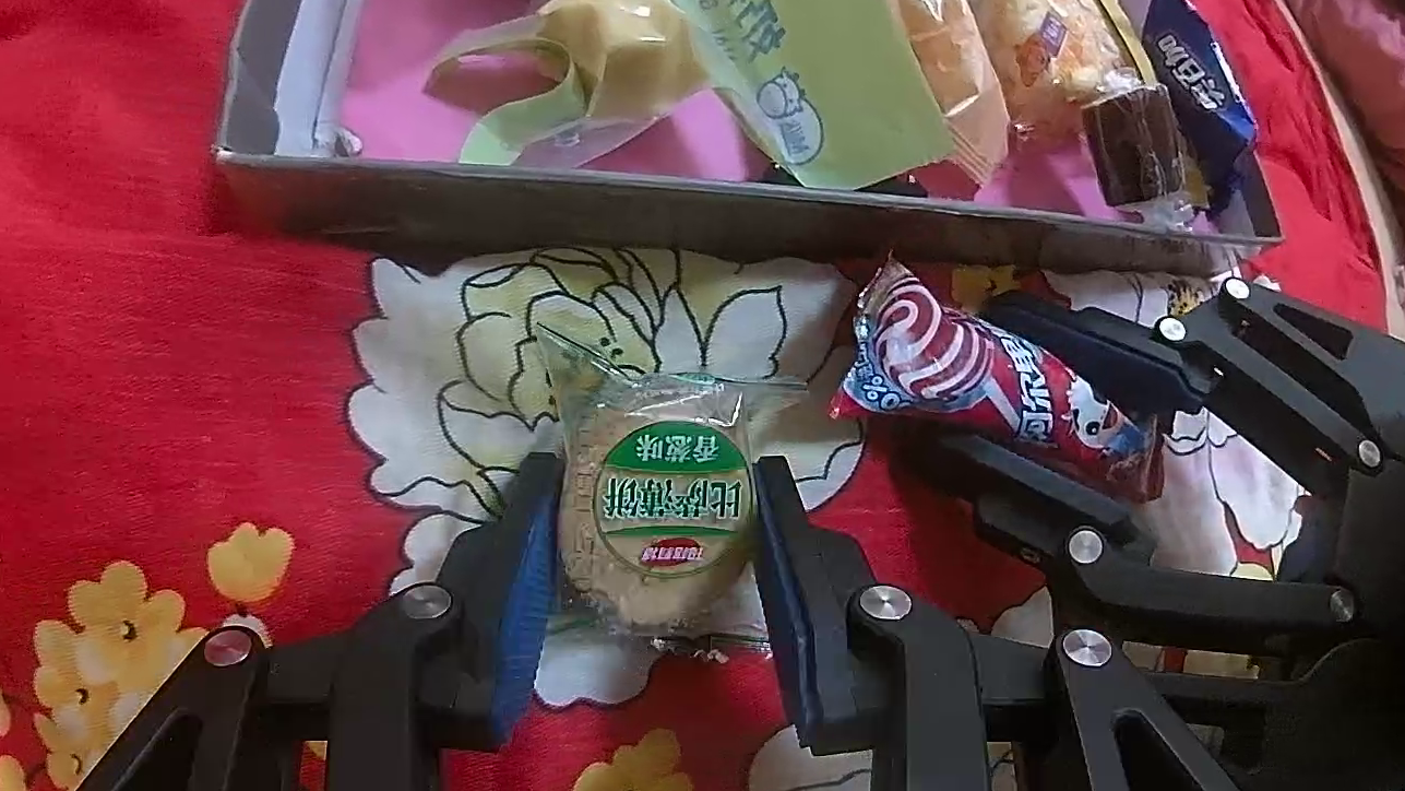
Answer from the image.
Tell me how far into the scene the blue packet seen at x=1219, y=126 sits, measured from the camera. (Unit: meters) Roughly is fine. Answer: 0.15
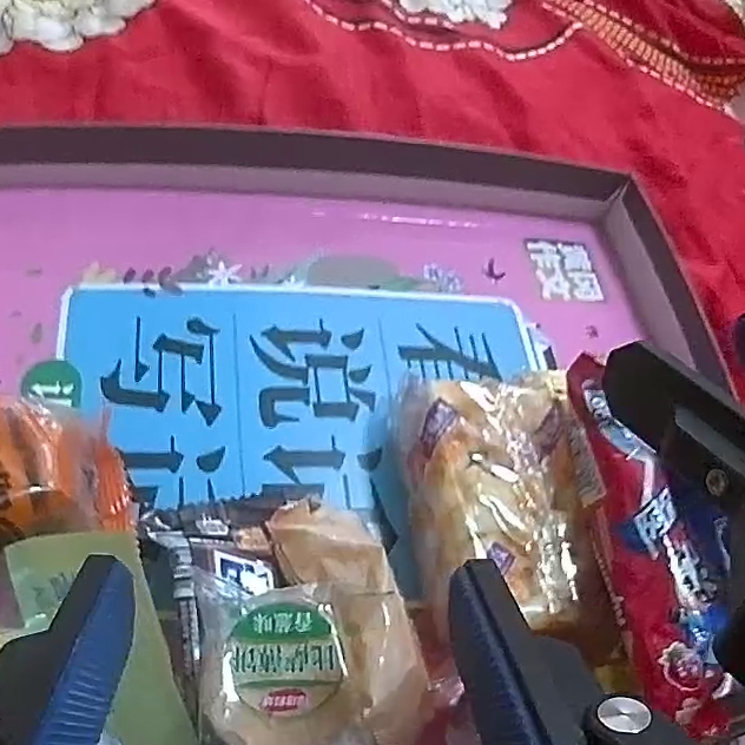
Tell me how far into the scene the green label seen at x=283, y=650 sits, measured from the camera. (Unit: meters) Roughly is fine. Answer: 0.15
